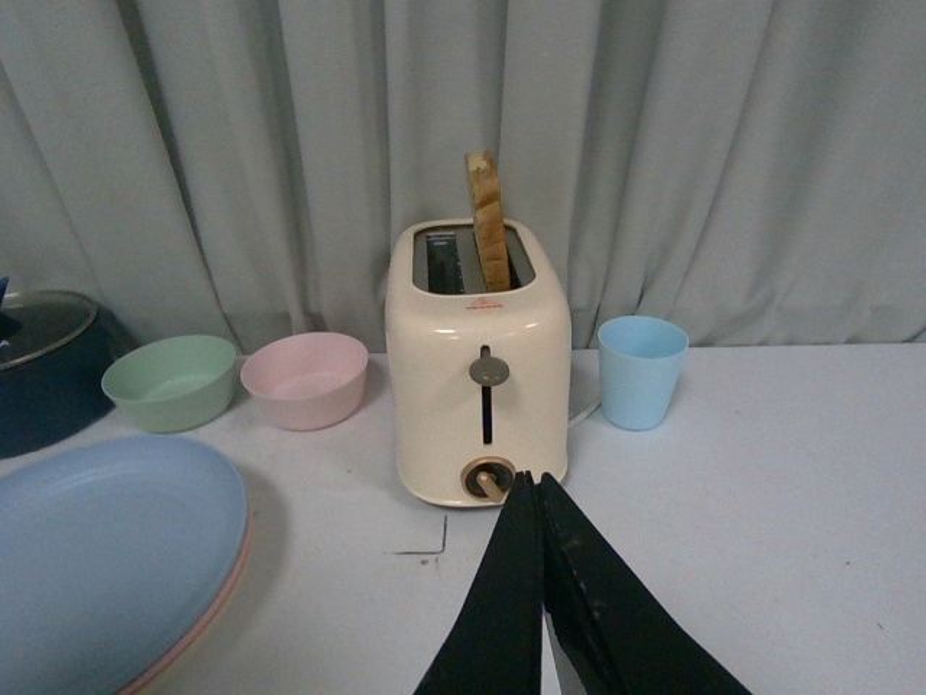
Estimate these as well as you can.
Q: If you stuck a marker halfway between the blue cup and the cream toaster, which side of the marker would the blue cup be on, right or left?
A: right
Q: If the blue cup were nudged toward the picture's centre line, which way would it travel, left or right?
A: left
